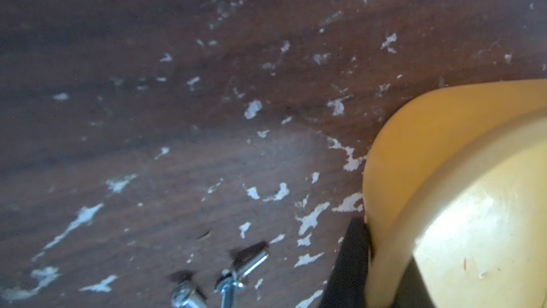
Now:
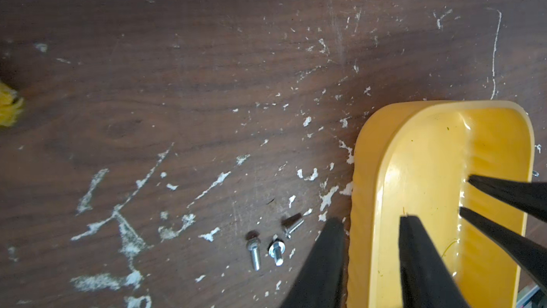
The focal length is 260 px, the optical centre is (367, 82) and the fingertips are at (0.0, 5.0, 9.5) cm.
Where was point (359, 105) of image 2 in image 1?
[369, 72]
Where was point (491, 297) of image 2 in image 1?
out of view
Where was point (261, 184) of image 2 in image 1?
[178, 215]
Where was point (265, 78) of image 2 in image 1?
[116, 19]
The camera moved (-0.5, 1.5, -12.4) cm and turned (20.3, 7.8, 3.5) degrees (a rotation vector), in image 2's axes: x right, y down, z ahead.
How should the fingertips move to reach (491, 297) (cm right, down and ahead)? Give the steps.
Match in image 1: out of view, so can't triangulate
Depth ≈ 26.0 cm
Right of the camera ≈ 12.4 cm
Down from the camera ≈ 20.1 cm
Offset = (right, down, depth) - fingertips = (12.4, 20.1, 26.0) - (0.0, 5.0, 9.5) = (12.4, 15.1, 16.5) cm
Between the fingers? no
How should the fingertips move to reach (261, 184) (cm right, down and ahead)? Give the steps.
Match in image 1: (178, 215)
Lens distortion: small
Corrected for the turn = (178, 215) rotated by (-20.3, -7.8, -3.5) degrees = (48, 424)
Disparity in y = 424 - 184 = 240 px
Pixels from centre = 424 - 82 = 342 px
Depth = (focal length · move down - pixels from centre · move ahead) / disparity = (260 · 1.5 - 342 · (-12.4)) / 240 = (390 - (-4240.8)) / 240 = 4630.8 / 240 = 19.3 cm
Right of the camera ≈ -7.9 cm
Down from the camera ≈ 7.1 cm
Offset = (right, down, depth) - fingertips = (-7.9, 7.1, 19.3) - (0.0, 5.0, 9.5) = (-7.9, 2.1, 9.8) cm
Between the fingers? no
